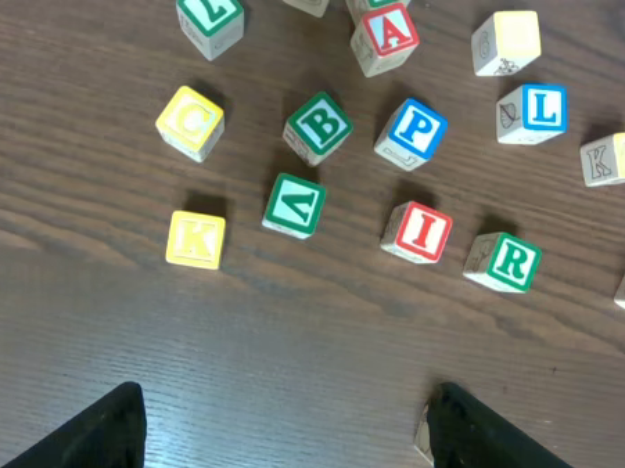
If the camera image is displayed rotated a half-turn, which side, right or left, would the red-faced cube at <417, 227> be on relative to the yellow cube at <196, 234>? left
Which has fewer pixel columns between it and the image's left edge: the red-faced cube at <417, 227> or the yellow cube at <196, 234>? the yellow cube
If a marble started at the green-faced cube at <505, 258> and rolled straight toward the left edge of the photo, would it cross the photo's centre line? yes
